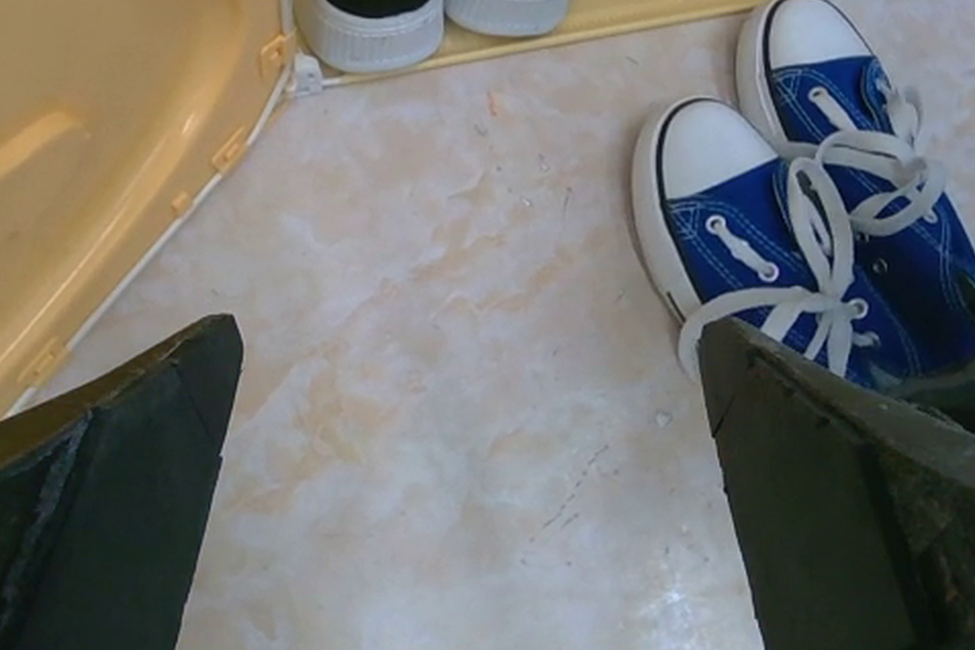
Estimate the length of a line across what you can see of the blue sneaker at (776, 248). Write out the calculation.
True size ≈ 9.5 cm
Edges: (669, 303), (844, 215)
Size in pixels = √((844 − 669)² + (303 − 215)²) = 196 px
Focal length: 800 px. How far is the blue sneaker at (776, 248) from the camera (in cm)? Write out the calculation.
Distance from the camera = focal length × true size / size in pixels = 800 × 9.5 / 196 = 38.8 cm
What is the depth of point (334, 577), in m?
0.342
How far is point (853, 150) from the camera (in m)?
0.401
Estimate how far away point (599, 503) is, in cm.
37.3
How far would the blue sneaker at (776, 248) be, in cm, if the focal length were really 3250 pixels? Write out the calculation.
Distance from the camera = focal length × true size / size in pixels = 3250 × 9.5 / 196 = 157.5 cm
